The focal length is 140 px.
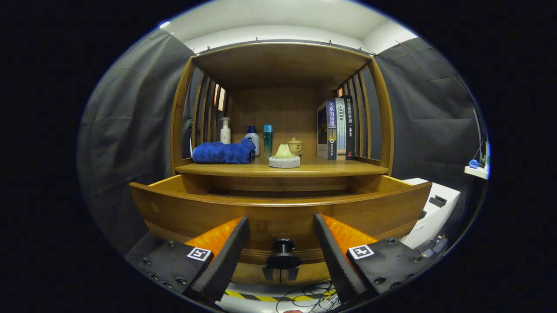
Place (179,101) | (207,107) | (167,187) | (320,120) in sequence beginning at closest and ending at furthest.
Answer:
(167,187) < (179,101) < (207,107) < (320,120)

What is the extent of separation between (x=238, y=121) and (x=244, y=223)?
0.629 meters

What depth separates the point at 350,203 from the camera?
5.88 inches

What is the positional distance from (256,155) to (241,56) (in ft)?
1.519

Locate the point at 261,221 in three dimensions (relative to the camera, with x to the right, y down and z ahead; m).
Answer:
(-0.024, 0.083, 0.145)

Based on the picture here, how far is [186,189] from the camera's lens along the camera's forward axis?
11.98 inches

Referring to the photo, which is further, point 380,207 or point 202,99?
point 202,99

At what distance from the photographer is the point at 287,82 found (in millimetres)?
566

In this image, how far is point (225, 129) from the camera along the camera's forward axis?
0.578m

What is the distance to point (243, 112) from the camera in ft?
2.141

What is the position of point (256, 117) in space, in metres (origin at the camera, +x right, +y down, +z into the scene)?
(-0.130, -0.231, 0.654)

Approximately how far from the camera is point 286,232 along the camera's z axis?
0.485 feet

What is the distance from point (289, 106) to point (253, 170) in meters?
0.473

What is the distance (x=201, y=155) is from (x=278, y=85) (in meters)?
0.516

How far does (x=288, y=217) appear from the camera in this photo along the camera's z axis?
0.481ft

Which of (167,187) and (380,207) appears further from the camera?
(167,187)

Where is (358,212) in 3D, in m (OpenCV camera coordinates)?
(0.099, 0.082, 0.151)

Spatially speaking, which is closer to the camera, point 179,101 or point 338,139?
point 179,101

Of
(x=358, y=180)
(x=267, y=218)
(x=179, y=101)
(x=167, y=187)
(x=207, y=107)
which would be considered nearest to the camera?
(x=267, y=218)

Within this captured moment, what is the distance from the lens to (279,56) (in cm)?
34.6

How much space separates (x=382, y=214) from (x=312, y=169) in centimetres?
19.5

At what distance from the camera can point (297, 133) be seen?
2.148 ft

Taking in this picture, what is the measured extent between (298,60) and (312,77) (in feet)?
0.516
